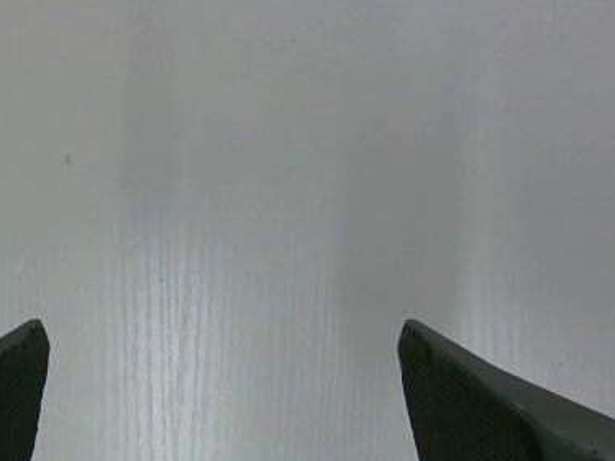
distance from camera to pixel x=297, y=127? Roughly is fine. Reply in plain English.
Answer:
The distance from the camera to pixel x=297, y=127 is 11 inches.
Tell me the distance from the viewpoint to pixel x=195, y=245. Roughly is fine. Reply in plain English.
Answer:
From the lens, pixel x=195, y=245 is about 11 inches away.
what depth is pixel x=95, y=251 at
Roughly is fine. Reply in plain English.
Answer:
From the viewpoint of this photo, pixel x=95, y=251 is 11 inches away.
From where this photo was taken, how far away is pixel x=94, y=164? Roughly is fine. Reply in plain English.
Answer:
From the viewpoint of this photo, pixel x=94, y=164 is 11 inches away.
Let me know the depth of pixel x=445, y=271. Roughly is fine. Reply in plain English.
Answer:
Pixel x=445, y=271 lies at roughly 10 inches from the camera.
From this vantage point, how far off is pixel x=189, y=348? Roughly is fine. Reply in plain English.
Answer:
Judging by eye, pixel x=189, y=348 is 11 inches from the camera.
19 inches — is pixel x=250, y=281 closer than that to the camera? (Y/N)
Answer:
Y
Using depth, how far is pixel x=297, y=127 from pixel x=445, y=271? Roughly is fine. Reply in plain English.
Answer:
From pixel x=297, y=127 to pixel x=445, y=271 it is 3 inches.
